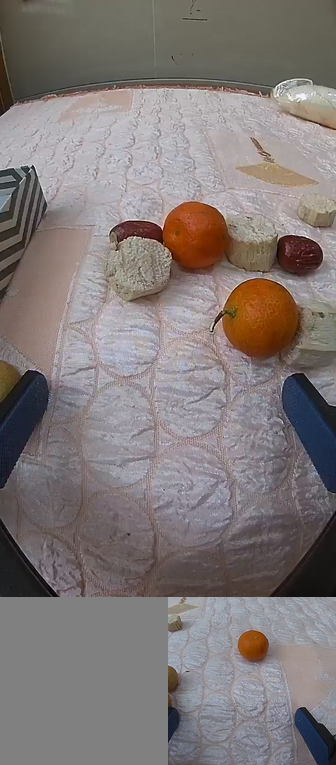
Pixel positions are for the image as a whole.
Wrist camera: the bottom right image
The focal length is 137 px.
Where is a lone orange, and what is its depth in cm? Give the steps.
Pixel: (253, 648)
Opposite edges: (237, 642), (267, 649)
Size in pixels = √((267 - 237)² + (649 - 642)²) = 31 px
Physical size ≈ 3.2 cm
Distance from the camera = focal length × physical size / size in pixels = 137 × 3.2 / 31 = 14.1 cm
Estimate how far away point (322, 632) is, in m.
0.177
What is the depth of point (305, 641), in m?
0.164
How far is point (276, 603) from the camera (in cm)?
22.7
